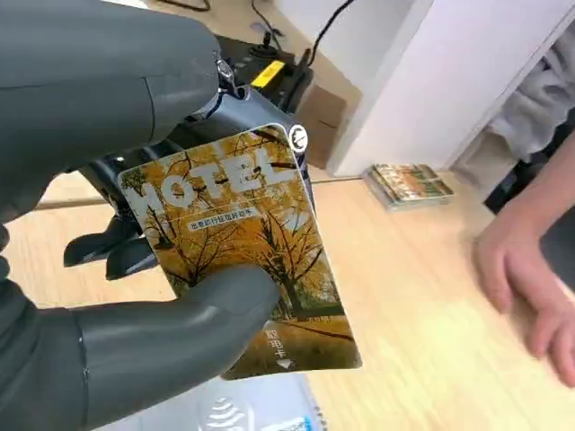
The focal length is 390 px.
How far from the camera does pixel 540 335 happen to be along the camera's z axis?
1.119 ft

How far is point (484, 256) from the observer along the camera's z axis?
0.402 m

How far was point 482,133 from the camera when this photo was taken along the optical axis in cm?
50.3

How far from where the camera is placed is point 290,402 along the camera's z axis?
207 mm

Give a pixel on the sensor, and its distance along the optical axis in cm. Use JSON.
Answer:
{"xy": [247, 416], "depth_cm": 19.3}

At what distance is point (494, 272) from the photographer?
383 millimetres

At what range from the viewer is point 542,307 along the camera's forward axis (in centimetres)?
36.3

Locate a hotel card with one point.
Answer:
(247, 243)

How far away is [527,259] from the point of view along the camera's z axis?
38.7cm
